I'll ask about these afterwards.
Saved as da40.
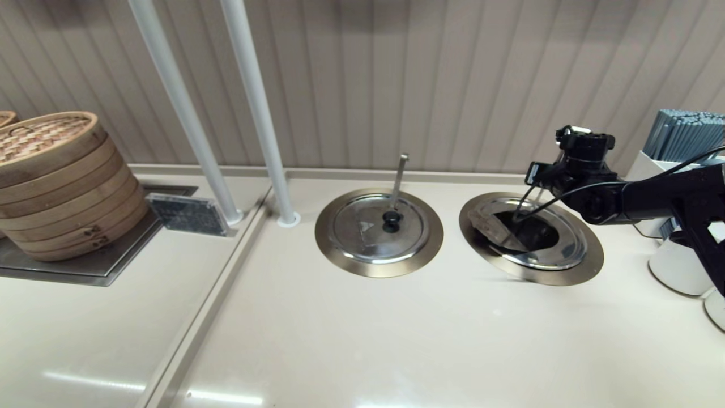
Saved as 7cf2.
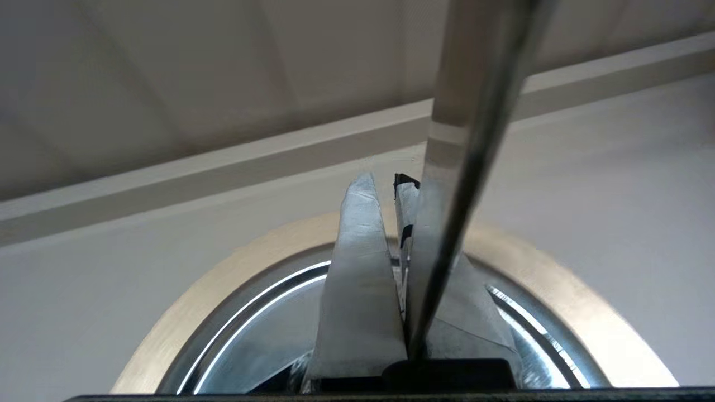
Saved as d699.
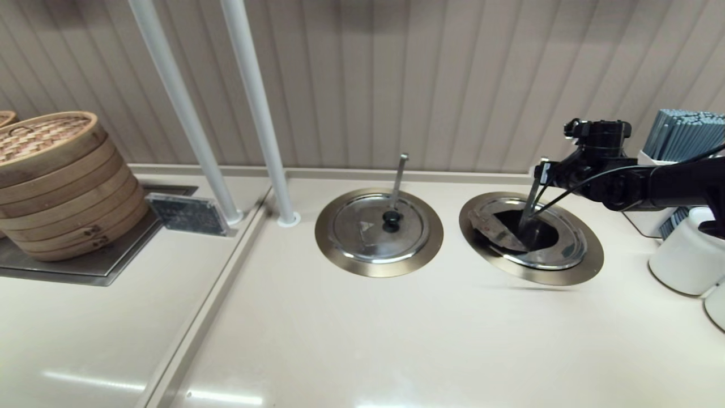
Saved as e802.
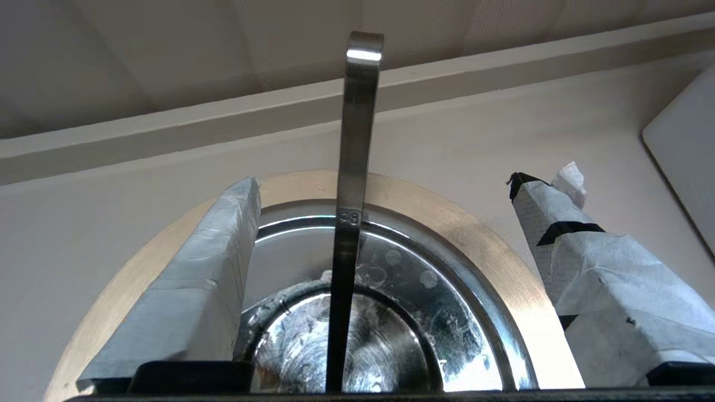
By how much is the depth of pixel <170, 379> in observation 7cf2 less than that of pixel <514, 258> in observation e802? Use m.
0.042 m

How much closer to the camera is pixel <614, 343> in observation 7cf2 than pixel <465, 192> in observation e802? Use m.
0.066 m

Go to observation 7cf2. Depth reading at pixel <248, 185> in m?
roughly 0.256 m

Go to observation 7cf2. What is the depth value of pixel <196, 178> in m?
roughly 0.240 m

